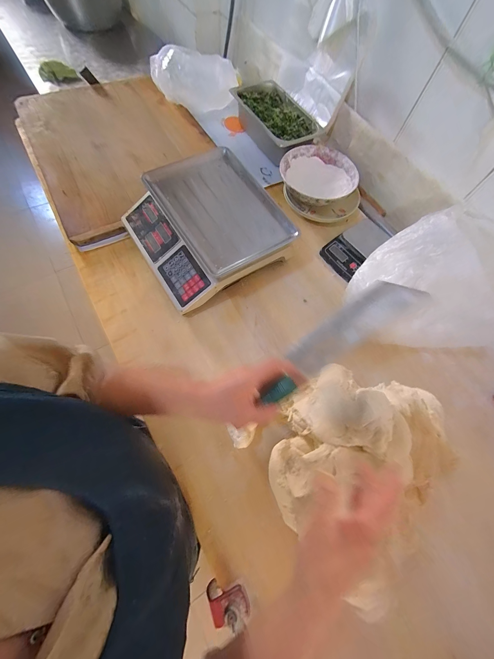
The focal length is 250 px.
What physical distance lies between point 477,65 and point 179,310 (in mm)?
756

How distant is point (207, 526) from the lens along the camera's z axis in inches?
17.29

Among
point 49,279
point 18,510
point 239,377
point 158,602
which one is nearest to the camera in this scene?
point 18,510

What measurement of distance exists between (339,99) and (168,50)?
50.1 centimetres

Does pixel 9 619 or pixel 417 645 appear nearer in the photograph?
pixel 9 619

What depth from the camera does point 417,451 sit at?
0.407 m

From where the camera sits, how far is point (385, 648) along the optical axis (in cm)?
42.3

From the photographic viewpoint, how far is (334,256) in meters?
0.669

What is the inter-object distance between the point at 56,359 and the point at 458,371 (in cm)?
75.8

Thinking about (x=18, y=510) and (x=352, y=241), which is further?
(x=352, y=241)

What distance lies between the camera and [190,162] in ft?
2.004

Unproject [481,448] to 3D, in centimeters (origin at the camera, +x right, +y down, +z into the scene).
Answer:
(48.5, 24.5, 52.6)

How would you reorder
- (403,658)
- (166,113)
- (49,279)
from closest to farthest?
1. (403,658)
2. (166,113)
3. (49,279)

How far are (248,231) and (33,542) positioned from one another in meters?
0.570

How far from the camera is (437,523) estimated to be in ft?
1.567

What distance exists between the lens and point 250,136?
32.85 inches

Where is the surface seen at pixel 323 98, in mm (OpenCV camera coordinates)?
(229, -689, 762)

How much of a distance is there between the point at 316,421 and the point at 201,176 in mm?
594

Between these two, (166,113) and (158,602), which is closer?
(158,602)

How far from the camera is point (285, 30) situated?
738mm

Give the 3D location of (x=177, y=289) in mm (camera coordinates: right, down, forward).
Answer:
(-155, -89, 573)

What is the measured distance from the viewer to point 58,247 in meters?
1.506

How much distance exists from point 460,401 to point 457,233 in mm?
351
